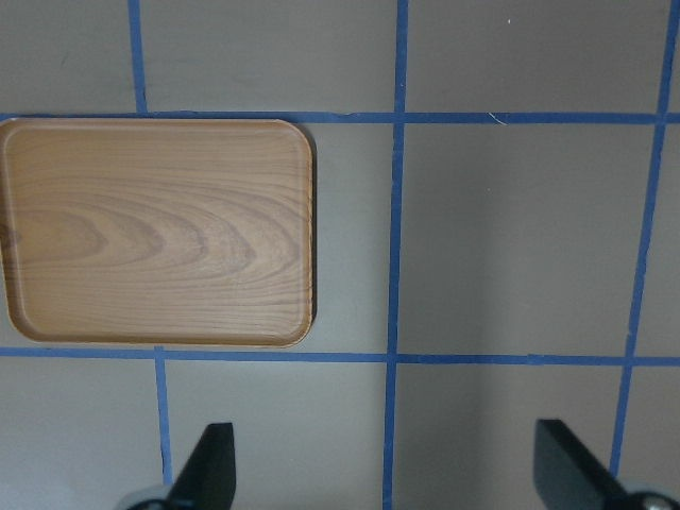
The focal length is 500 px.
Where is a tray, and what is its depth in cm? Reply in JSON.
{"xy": [152, 231], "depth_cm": 48.6}
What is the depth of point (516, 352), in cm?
50.5
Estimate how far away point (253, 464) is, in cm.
53.7
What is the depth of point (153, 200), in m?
0.479
